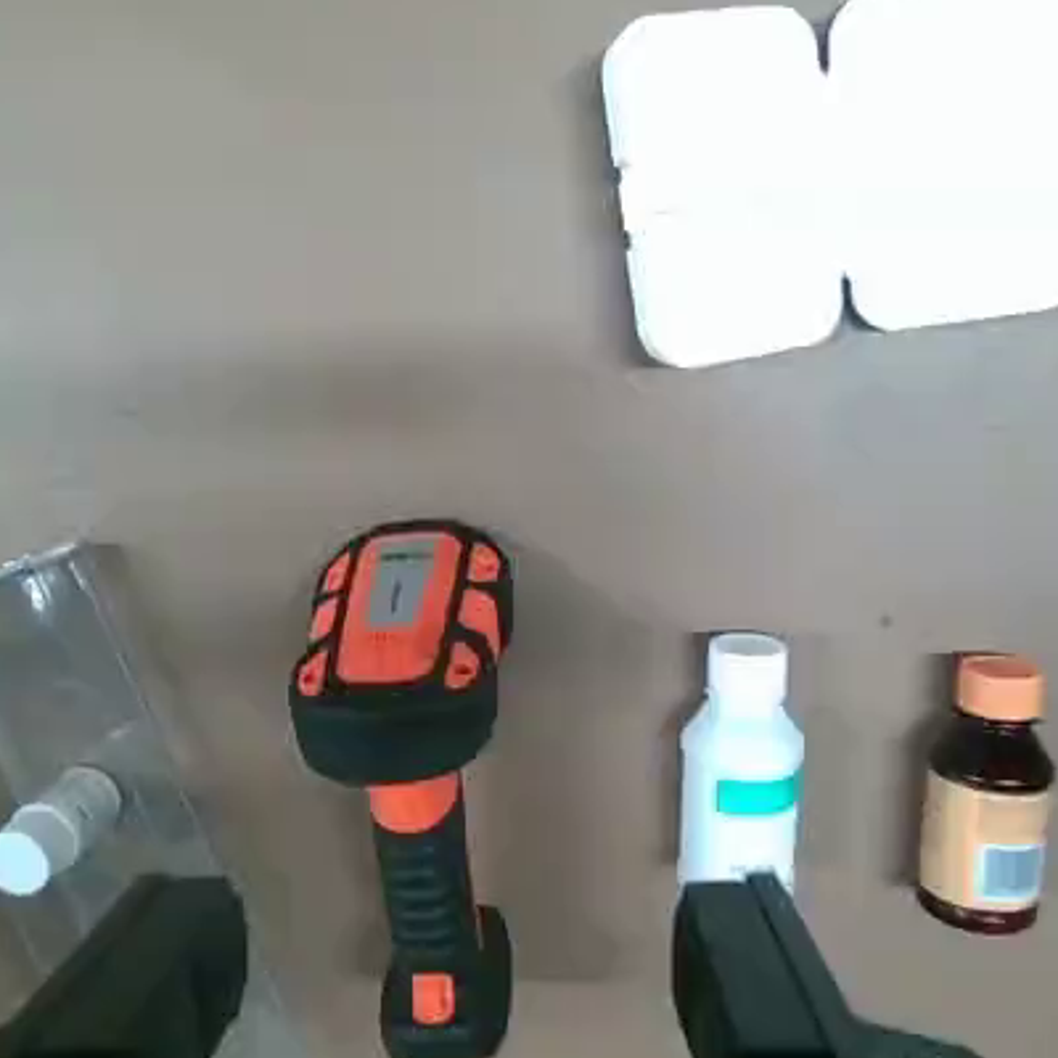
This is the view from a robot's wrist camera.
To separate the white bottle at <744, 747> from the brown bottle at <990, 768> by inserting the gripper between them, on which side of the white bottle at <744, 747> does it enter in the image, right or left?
Right
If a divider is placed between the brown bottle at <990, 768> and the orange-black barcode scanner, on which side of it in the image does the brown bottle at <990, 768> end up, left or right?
Right
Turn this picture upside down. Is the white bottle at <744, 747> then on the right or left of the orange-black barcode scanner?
Left
